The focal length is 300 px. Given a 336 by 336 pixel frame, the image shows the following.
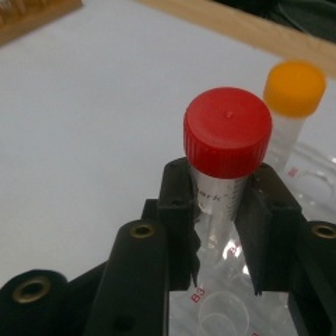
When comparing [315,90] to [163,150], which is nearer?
[315,90]

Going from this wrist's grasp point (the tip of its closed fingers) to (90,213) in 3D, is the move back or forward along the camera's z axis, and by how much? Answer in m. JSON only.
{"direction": "forward", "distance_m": 0.104}

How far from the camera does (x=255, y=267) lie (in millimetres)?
80

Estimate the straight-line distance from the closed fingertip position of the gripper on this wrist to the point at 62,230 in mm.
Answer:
135

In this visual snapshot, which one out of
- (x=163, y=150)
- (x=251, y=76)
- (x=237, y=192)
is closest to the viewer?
(x=237, y=192)

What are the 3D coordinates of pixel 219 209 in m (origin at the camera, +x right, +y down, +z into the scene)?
(0.014, 0.012, 0.084)

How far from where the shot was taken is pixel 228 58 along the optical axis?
12.45 inches

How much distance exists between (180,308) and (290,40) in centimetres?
33.9

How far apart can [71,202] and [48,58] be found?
0.192 meters

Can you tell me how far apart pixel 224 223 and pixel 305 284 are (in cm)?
3.0

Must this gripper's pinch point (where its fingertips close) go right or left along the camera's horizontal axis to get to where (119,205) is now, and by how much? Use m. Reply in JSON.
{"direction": "left", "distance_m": 0.049}

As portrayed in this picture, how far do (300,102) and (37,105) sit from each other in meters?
0.251

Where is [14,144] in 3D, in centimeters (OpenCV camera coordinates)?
(-12.7, -1.9, 26.0)

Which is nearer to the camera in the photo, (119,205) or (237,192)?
(237,192)

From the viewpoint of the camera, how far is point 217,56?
32.0 centimetres

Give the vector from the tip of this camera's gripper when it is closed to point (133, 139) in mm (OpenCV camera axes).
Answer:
(-44, -32, 144)

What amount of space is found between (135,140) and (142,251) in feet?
0.639

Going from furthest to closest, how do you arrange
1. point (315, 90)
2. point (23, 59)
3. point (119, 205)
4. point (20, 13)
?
point (20, 13)
point (23, 59)
point (119, 205)
point (315, 90)

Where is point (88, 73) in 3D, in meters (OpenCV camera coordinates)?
(-0.080, -0.096, 0.314)

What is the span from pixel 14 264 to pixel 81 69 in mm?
203

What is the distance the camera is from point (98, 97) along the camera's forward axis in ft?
0.954

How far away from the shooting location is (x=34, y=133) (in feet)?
0.872

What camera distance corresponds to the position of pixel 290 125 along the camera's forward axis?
114 mm

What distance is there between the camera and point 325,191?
21.4cm

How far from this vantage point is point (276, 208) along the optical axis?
2.81 inches

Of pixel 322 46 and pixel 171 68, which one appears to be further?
pixel 322 46

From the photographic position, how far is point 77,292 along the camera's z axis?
6.7cm
